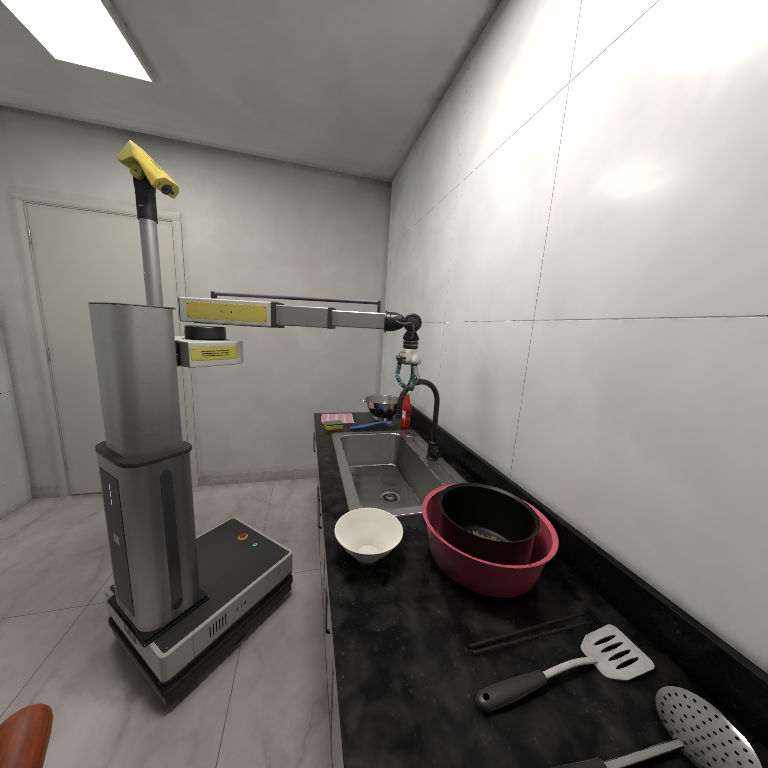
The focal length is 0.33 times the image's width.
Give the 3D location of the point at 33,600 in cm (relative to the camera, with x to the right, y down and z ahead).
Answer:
(-165.2, 102.0, 136.1)

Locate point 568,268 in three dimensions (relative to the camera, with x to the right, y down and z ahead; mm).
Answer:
(475, -297, 743)

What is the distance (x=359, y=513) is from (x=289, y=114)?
6.867 feet

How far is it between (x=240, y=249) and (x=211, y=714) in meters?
2.456

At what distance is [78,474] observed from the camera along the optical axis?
2139 millimetres

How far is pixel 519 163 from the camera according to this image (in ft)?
3.009

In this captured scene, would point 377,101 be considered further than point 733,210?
Yes

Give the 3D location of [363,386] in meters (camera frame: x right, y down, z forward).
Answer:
(-0.182, 0.022, 2.565)

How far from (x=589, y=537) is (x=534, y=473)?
7.80 inches

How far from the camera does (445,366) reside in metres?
1.393

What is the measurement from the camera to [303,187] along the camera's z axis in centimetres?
214.9

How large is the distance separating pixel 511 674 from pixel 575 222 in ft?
3.145

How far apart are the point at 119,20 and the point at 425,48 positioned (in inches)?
47.96

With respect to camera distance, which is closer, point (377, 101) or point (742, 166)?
point (742, 166)

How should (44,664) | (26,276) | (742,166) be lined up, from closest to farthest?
(742,166), (44,664), (26,276)

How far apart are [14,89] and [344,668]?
301.0 centimetres

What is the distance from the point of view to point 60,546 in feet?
5.518

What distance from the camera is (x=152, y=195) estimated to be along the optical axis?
105.4 centimetres

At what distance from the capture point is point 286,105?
5.096 ft

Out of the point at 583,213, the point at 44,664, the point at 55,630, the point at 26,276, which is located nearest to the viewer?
the point at 583,213

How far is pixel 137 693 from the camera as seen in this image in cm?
104.9

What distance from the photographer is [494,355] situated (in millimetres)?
1032
